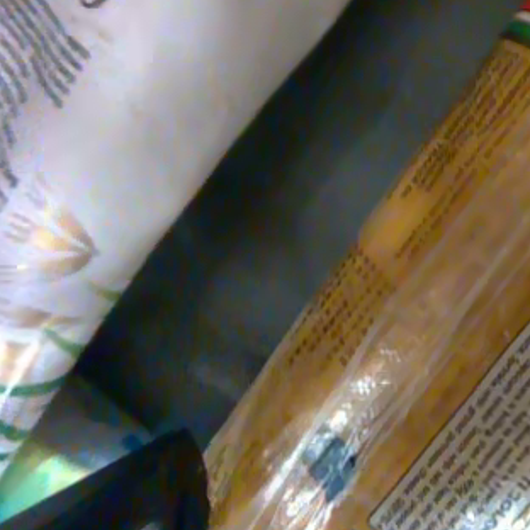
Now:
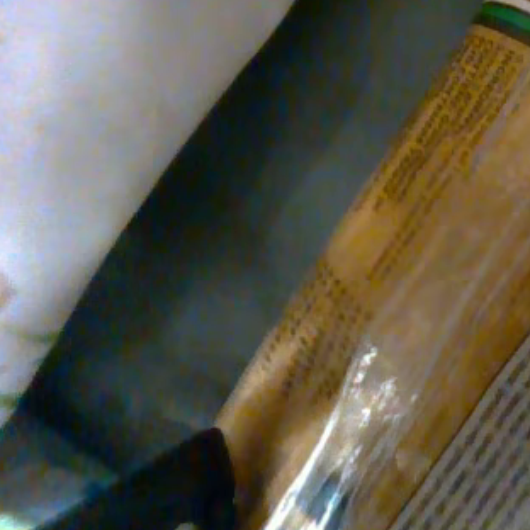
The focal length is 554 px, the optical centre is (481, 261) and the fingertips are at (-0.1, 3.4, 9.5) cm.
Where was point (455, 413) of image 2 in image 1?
[469, 378]
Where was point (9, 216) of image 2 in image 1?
[100, 187]
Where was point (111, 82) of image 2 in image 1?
[192, 76]
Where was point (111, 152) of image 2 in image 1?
[185, 136]
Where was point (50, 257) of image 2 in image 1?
[128, 225]
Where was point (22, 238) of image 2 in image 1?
[109, 207]
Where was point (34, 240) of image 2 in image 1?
[118, 209]
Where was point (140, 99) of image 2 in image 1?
[213, 91]
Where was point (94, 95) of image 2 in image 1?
[178, 87]
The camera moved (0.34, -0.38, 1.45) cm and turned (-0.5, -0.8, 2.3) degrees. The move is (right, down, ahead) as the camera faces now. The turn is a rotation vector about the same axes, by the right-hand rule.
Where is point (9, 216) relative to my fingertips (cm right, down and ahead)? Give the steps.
Match in image 1: (100, 187)
Lens distortion: small
With the camera's turn undone = (100, 187) rotated by (0.5, 0.8, -2.3) degrees = (108, 198)
Parallax in x = 108 − 9 = 99 px
Pixels from centre = 108 − 481 = -373 px
Depth = (focal length × move right − pixels from centre × move ahead) ÷ parallax = (554 × 0.34 − (-373) × 1.45) ÷ 99 = (188.36 − (-540.85)) ÷ 99 = 729.21 ÷ 99 = 7.4 cm
Right of the camera = (x − centre x) × depth ÷ focal length = (9 − 481) × 7.4 ÷ 554 = -6.3 cm
Down from the camera = (y − centre y) × depth ÷ focal length = (216 − 261) × 7.4 ÷ 554 = -0.6 cm
Offset = (right, down, depth) − fingertips = (-6.3, -0.6, 7.4) − (-0.1, 3.4, 9.5) = (-6.2, -4.0, -2.1) cm
Would the fingertips close on that exact spot? no
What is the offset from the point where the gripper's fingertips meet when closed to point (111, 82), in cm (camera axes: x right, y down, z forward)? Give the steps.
Match in image 1: (192, 76)
Lens distortion: small
With the camera's turn undone = (192, 76) rotated by (0.5, 0.8, -2.3) degrees = (194, 84)
Parallax in x = 194 − 111 = 83 px
Pixels from centre = 194 − 481 = -287 px
Depth = (focal length × move right − pixels from centre × move ahead) ÷ parallax = (554 × 0.34 − (-287) × 1.45) ÷ 83 = (188.36 − (-416.15)) ÷ 83 = 604.51 ÷ 83 = 7.3 cm
Right of the camera = (x − centre x) × depth ÷ focal length = (111 − 481) × 7.3 ÷ 554 = -4.9 cm
Down from the camera = (y − centre y) × depth ÷ focal length = (82 − 261) × 7.3 ÷ 554 = -2.4 cm
Offset = (right, down, depth) − fingertips = (-4.9, -2.4, 7.3) − (-0.1, 3.4, 9.5) = (-4.8, -5.8, -2.2) cm
Would the fingertips close on that exact spot? no
